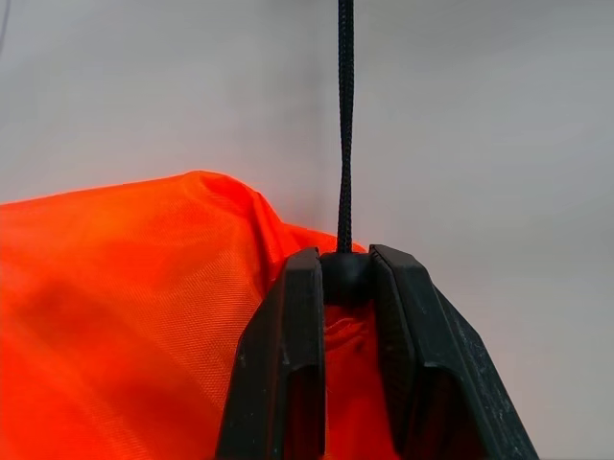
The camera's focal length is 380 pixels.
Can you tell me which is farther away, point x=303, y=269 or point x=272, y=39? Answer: point x=272, y=39
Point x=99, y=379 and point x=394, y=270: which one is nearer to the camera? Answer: point x=394, y=270
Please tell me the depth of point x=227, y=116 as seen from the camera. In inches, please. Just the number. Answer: 5.3
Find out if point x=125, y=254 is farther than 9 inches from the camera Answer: no
